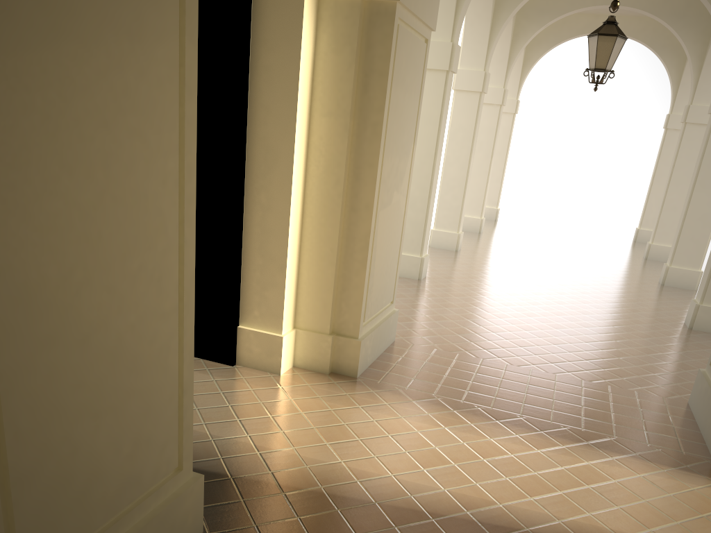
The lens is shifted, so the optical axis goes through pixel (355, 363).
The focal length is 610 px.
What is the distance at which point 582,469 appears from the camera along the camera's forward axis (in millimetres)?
5187

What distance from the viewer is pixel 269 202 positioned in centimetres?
590

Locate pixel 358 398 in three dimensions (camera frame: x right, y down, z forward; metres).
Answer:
(0.03, 0.35, 6.06)

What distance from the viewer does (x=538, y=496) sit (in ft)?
15.4

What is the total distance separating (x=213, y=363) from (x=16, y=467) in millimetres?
4181

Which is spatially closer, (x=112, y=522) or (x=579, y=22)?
(x=112, y=522)

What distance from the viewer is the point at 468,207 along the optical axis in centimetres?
1815

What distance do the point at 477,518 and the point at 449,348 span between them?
3720 millimetres

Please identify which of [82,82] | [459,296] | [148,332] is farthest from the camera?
[459,296]

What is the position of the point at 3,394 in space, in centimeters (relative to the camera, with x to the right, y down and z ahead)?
(-129, 11, 223)

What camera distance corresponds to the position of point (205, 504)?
4.15m

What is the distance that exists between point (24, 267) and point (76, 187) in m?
0.38

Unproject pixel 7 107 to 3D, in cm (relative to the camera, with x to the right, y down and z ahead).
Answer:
(-114, -84, 200)

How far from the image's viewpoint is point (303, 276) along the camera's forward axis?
20.8 ft

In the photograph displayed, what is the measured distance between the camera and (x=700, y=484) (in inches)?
203

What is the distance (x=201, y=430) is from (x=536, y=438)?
9.93ft

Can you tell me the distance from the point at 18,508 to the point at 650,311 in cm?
1099

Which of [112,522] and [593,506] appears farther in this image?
[593,506]

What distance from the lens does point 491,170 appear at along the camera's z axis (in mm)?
17769

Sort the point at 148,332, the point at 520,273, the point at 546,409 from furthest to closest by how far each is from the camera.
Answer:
the point at 520,273 > the point at 546,409 > the point at 148,332

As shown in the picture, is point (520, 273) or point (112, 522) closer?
point (112, 522)

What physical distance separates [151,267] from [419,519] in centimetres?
251

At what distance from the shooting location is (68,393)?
254 centimetres
